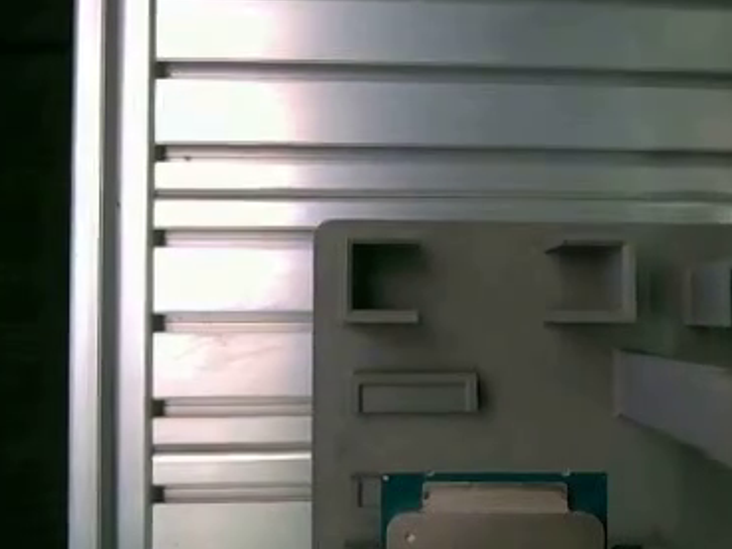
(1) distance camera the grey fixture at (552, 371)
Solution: Roughly 366 millimetres.
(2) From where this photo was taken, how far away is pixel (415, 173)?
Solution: Pixel (415, 173) sits about 379 millimetres away.
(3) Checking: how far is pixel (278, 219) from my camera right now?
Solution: Maybe 380 millimetres.
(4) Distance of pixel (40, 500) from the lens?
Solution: Pixel (40, 500) sits about 1233 millimetres away.
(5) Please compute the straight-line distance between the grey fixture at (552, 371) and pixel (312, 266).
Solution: The distance is about 123 millimetres.
